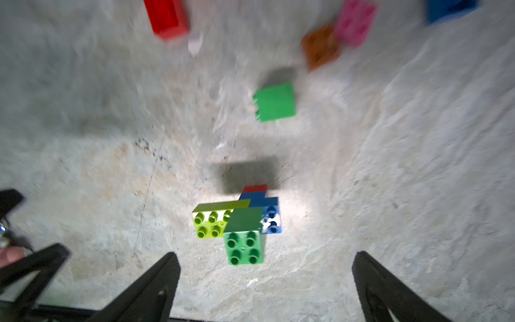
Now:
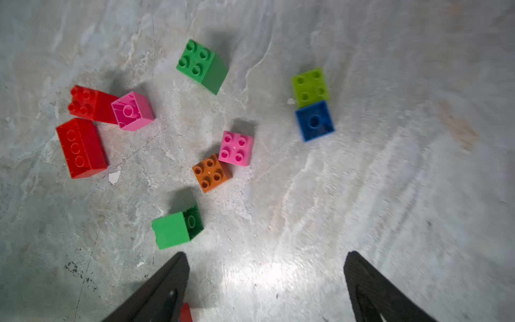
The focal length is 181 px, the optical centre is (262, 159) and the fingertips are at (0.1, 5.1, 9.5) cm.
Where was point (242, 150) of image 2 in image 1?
[364, 23]
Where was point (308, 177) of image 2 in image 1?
[416, 68]
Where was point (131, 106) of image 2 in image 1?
out of view
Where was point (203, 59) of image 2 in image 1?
out of view
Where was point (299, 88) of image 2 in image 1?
out of view
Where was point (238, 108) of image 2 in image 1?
out of view
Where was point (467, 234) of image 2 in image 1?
out of view
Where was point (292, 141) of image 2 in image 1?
[412, 23]
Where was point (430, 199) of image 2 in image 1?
out of view
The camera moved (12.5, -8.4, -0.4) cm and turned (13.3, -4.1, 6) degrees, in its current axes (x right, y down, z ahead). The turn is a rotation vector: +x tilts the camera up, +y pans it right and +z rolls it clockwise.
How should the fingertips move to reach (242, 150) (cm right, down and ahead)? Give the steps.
In image 1: (364, 23)
Lens distortion: small
Corrected for the turn = (364, 23) rotated by (-13.3, 4.1, -6) degrees = (355, 67)
Parallax in x = 355 - 242 = 113 px
Pixels from centre = 355 - 262 = 93 px
Depth = (focal length × move right - pixels from centre × move ahead) / parallax = (181 × 12.5 - 93 × (-0.4)) / 113 = (2262.5 - (-37.2)) / 113 = 2299.7 / 113 = 20.4 cm
Right of the camera = (x - centre x) × depth / focal length = (242 - 262) × 20.4 / 181 = -2.3 cm
Down from the camera = (y - centre y) × depth / focal length = (150 - 159) × 20.4 / 181 = -1.0 cm
Offset = (right, down, depth) - fingertips = (-2.3, -1.0, 20.4) - (0.1, 5.1, 9.5) = (-2.4, -6.1, 10.9) cm
Would closing now pinch that exact spot? no
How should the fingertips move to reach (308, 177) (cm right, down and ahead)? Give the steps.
In image 1: (416, 68)
Lens distortion: small
Corrected for the turn = (416, 68) rotated by (-13.3, 4.1, -6) degrees = (415, 97)
Parallax in x = 415 - 308 = 107 px
Pixels from centre = 415 - 262 = 153 px
Depth = (focal length × move right - pixels from centre × move ahead) / parallax = (181 × 12.5 - 153 × (-0.4)) / 107 = (2262.5 - (-61.2)) / 107 = 2323.7 / 107 = 21.7 cm
Right of the camera ≈ 5.5 cm
Down from the camera ≈ 2.0 cm
Offset = (right, down, depth) - fingertips = (5.5, 2.0, 21.7) - (0.1, 5.1, 9.5) = (5.4, -3.1, 12.2) cm
Would closing now pinch that exact spot? no
